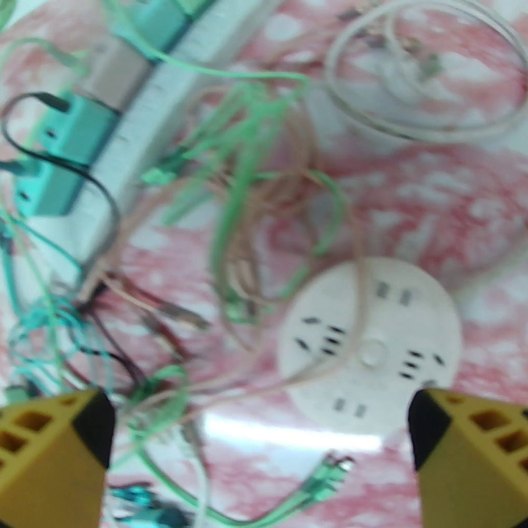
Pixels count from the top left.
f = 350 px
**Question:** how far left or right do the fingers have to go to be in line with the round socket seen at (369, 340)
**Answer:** 2.1 in to the right

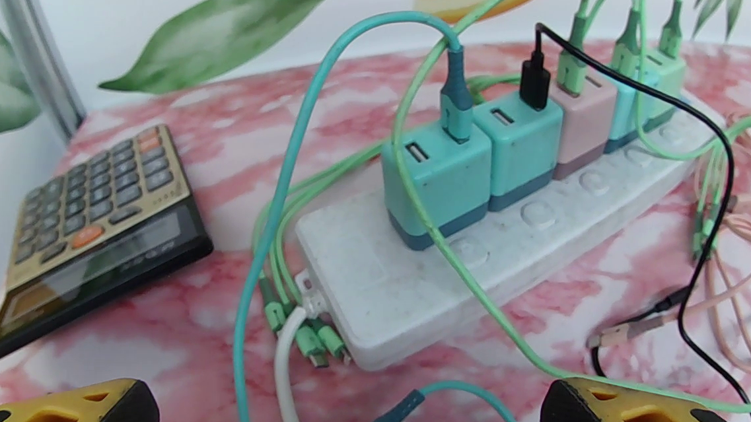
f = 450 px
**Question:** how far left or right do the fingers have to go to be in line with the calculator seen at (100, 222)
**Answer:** 5.4 in to the left

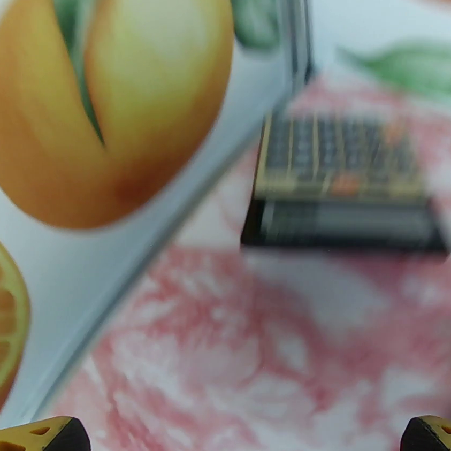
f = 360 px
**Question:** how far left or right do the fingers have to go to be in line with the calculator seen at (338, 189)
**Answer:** 3.4 in to the right

